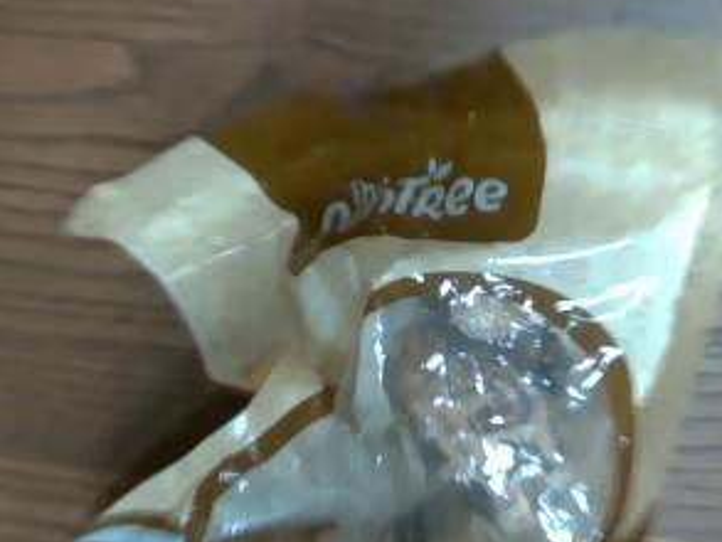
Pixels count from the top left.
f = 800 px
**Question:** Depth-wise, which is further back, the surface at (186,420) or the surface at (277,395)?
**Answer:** surface at (186,420)

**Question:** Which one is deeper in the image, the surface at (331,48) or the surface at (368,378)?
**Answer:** surface at (331,48)

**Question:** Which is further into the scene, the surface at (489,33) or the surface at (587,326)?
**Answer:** surface at (489,33)

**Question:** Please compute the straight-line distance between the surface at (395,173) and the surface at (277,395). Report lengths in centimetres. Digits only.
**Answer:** 5.9

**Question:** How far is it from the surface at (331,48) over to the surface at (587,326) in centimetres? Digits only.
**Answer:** 10.2

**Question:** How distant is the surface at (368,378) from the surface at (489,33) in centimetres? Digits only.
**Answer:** 9.8

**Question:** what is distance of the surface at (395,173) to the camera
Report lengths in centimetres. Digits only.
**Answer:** 18.9

